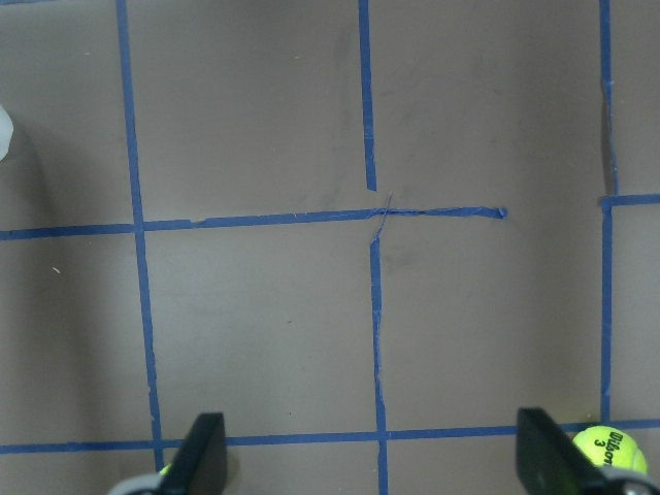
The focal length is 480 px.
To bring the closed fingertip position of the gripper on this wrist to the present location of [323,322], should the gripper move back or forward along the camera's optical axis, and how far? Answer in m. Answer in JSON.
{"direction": "forward", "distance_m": 0.343}

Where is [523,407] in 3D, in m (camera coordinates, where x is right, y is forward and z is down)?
(0.203, 0.506, 0.168)

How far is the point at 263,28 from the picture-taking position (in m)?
0.477

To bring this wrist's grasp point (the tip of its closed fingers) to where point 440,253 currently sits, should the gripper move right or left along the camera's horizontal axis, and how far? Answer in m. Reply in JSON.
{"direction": "right", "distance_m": 0.101}

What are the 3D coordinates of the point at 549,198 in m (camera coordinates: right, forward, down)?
(0.221, 0.484, -0.052)

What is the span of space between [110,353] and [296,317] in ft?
0.669

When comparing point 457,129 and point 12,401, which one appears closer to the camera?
point 457,129

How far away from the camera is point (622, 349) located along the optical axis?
0.497 m

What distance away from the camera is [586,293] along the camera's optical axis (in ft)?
1.617

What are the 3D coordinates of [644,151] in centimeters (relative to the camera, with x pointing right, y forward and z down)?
(31.3, 47.7, -9.9)

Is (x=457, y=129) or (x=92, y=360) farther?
(x=92, y=360)

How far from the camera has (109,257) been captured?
1.649 feet

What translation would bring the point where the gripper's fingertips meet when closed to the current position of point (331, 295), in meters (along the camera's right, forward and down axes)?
(-0.012, 0.340, -0.010)

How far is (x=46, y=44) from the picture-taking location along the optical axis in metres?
0.484

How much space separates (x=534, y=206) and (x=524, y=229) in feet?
0.082

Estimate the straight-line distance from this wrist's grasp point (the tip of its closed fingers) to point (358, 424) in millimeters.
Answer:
375

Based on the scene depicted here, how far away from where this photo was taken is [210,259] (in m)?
0.500

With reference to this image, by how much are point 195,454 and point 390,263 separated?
38.9 cm

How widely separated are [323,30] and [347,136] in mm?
107

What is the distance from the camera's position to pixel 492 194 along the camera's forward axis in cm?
48.6

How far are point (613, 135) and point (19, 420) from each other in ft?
2.279

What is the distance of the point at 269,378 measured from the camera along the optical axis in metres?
0.510

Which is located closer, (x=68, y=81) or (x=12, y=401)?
(x=68, y=81)

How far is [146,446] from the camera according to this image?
0.521 m

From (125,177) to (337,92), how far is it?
0.235 meters
